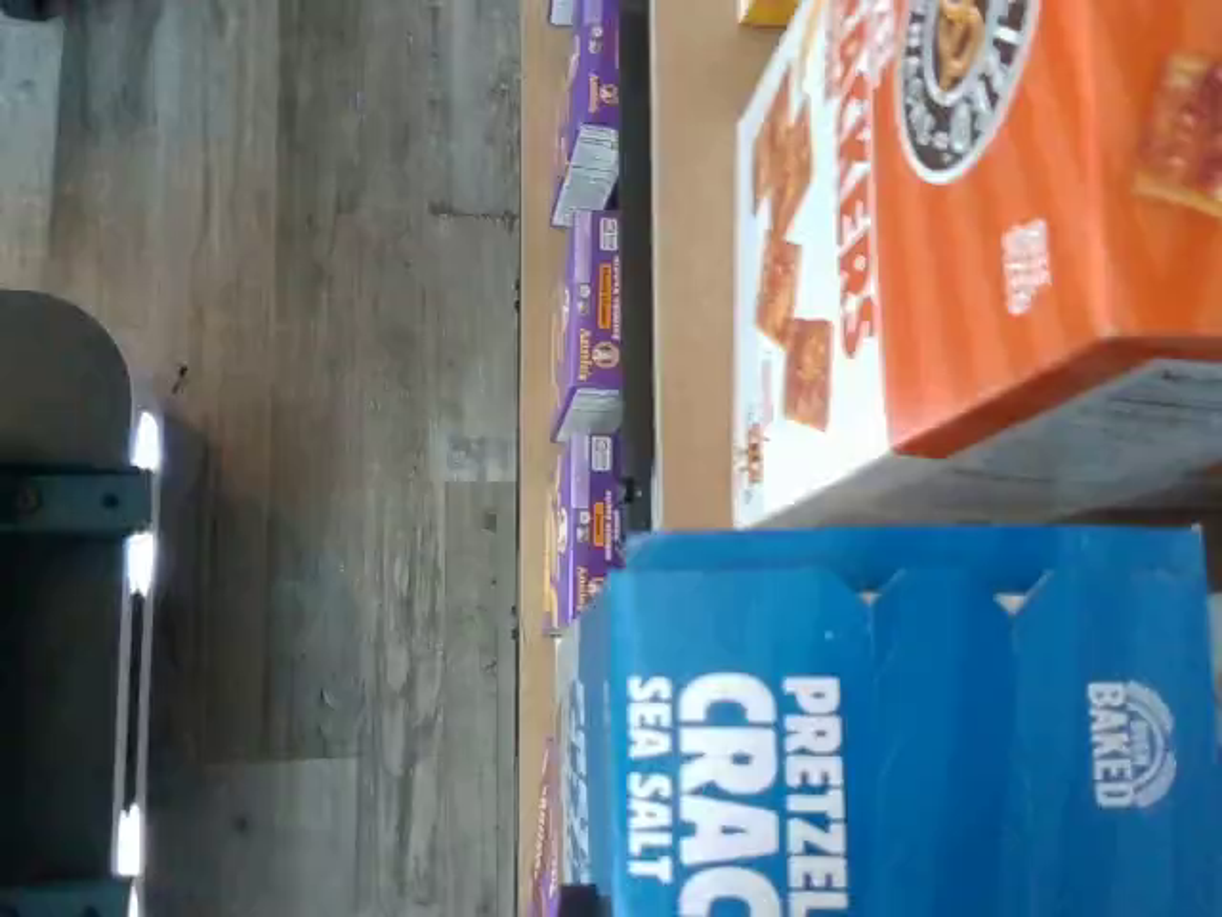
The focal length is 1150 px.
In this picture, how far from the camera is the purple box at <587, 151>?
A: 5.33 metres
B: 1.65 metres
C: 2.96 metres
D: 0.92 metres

D: 0.92 metres

